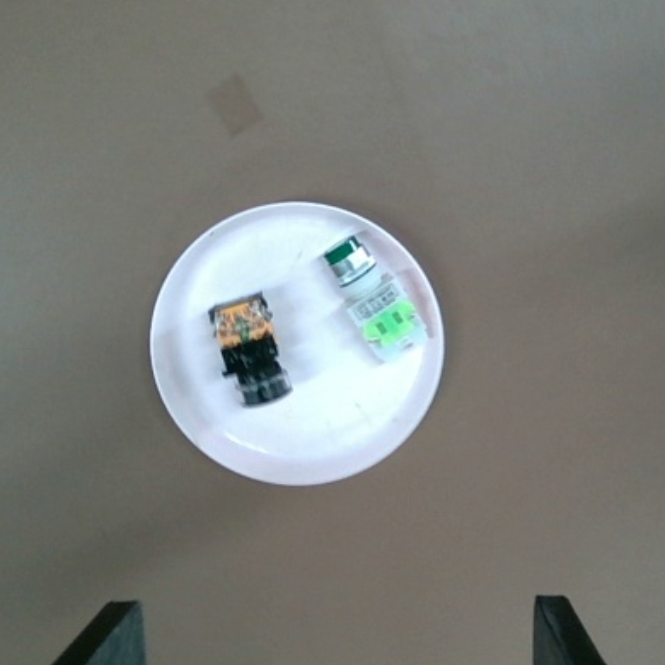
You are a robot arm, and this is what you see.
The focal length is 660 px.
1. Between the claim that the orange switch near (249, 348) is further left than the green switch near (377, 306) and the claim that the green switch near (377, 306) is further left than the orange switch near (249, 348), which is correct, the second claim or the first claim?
the first claim
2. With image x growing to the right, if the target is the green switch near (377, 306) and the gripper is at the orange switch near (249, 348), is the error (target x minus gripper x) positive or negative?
positive
